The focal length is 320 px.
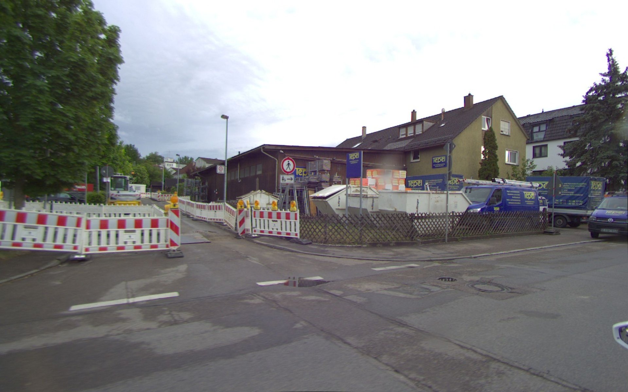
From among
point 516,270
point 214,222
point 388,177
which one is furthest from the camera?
point 388,177

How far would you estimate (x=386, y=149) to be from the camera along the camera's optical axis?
96.6 feet

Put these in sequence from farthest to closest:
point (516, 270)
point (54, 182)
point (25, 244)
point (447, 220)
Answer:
point (447, 220)
point (54, 182)
point (25, 244)
point (516, 270)

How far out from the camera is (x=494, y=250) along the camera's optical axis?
34.7 ft

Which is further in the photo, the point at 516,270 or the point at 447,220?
the point at 447,220

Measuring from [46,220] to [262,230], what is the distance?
6.36 m

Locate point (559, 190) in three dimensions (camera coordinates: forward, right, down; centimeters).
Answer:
(1957, 1478, -48)

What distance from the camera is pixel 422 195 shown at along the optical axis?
1321cm

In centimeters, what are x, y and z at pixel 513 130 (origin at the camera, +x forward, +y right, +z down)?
(3186, 1951, -643)

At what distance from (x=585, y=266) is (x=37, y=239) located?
1482 cm

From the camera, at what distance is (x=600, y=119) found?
24.5m

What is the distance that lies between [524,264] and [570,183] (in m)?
15.3

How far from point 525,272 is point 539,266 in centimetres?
108

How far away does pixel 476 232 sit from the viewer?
534 inches

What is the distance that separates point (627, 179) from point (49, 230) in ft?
108

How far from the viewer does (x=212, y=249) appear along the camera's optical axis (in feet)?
32.2

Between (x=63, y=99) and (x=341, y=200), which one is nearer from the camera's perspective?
(x=63, y=99)

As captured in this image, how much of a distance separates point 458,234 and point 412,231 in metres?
1.86

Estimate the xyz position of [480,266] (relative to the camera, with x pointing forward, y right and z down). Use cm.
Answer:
(771, 393, 156)

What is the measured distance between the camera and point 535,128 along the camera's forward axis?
123ft

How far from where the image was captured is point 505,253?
965 centimetres

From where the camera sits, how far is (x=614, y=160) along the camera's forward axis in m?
22.4
